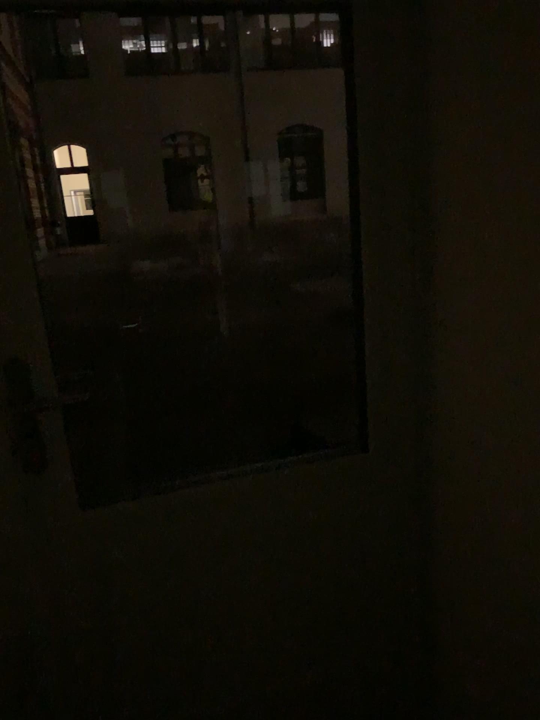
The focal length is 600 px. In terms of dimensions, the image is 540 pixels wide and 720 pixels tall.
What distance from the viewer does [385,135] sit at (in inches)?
44.0

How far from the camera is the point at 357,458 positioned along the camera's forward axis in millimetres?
1324

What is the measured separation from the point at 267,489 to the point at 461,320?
0.53 meters

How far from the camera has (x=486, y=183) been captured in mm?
1043

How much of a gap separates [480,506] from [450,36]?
35.7 inches

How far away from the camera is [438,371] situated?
1.31 m

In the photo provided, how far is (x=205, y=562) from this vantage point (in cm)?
129

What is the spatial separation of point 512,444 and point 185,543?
69 centimetres

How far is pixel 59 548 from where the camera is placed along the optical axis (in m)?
1.18

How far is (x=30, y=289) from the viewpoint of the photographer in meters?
1.05

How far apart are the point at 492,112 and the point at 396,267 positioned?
0.32 metres

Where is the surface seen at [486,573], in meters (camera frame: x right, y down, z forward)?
(0.45, 0.46, 1.23)

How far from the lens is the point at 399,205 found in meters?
1.17

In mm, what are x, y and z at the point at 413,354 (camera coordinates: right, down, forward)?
(316, 5, 1302)

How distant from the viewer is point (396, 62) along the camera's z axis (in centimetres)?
112

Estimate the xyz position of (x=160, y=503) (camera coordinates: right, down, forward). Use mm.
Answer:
(-222, 310, 1222)
